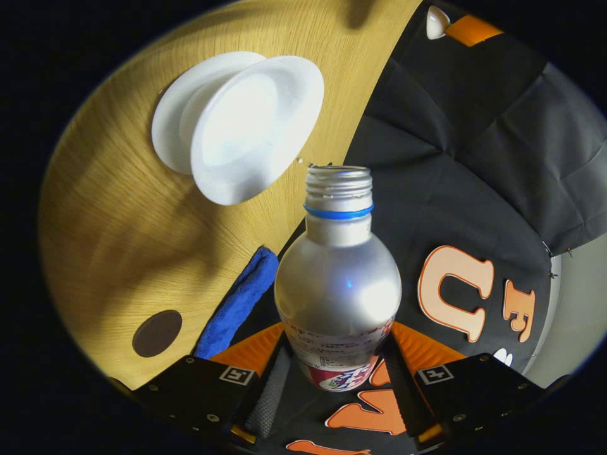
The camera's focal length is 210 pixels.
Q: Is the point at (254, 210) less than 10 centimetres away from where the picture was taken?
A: no
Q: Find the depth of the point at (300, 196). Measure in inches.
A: 17.0 inches
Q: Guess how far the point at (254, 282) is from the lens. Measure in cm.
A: 33.9 centimetres
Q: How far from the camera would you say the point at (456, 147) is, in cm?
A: 45.0 centimetres
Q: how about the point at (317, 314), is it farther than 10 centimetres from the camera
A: no
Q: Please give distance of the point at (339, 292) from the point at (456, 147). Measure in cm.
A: 67.4 centimetres
